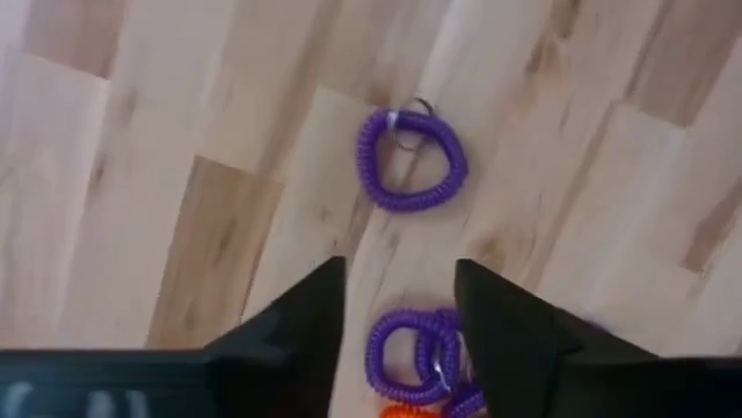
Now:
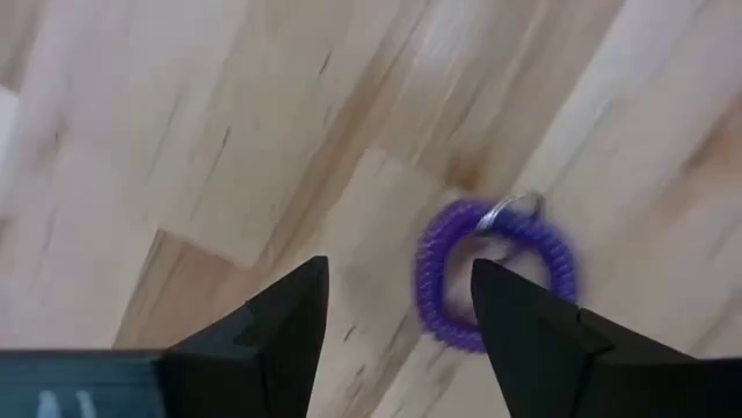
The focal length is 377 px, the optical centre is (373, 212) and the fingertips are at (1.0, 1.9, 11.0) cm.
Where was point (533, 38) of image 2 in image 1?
[409, 3]
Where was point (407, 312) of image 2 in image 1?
[360, 196]
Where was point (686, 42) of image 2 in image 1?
out of view
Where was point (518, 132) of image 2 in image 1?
[411, 63]
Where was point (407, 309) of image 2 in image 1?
[360, 193]
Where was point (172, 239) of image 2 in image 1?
[203, 161]
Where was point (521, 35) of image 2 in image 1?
[401, 2]
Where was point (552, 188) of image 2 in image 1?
[439, 98]
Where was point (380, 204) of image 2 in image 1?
[330, 123]
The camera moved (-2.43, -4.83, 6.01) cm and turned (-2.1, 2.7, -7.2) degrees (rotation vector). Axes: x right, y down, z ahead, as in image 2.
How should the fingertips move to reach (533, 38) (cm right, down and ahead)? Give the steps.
Same point in image 1: (409, 3)
Lens distortion: small
Corrected for the turn = (409, 3) rotated by (2.1, -2.7, 7.2) degrees = (419, -9)
Disparity in x = 419 - 533 = -114 px
Pixels from centre = 419 - 373 = 46 px
Depth = (focal length * move right - pixels from centre * move ahead) / disparity = (377 * (-2.43) - 46 * 6.01) / (-114) = (-916.11 - 276.46) / (-114) = -1192.57 / (-114) = 10.5 cm
Right of the camera = (x - centre x) * depth / focal length = (533 - 373) * 10.5 / 377 = 4.5 cm
Down from the camera = (y - centre y) * depth / focal length = (38 - 212) * 10.5 / 377 = -4.8 cm
Offset = (right, down, depth) - fingertips = (4.5, -4.8, 10.5) - (1.0, 1.9, 11.0) = (3.5, -6.7, -0.5) cm
Between the fingers? no
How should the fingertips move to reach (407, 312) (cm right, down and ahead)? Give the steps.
Same point in image 1: (360, 196)
Lens distortion: small
Corrected for the turn = (360, 196) rotated by (2.1, -2.7, 7.2) degrees = (345, 179)
Disparity in y = 179 - 312 = -133 px
Pixels from centre = 179 - 212 = -33 px
Depth = (focal length * move down - pixels from centre * move ahead) / disparity = (377 * (-4.83) - (-33) * 6.01) / (-133) = (-1820.91 - (-198.33)) / (-133) = -1622.58 / (-133) = 12.2 cm
Right of the camera = (x - centre x) * depth / focal length = (407 - 373) * 12.2 / 377 = 1.1 cm
Down from the camera = (y - centre y) * depth / focal length = (312 - 212) * 12.2 / 377 = 3.2 cm
Offset = (right, down, depth) - fingertips = (1.1, 3.2, 12.2) - (1.0, 1.9, 11.0) = (0.1, 1.3, 1.2) cm
Between the fingers? maybe
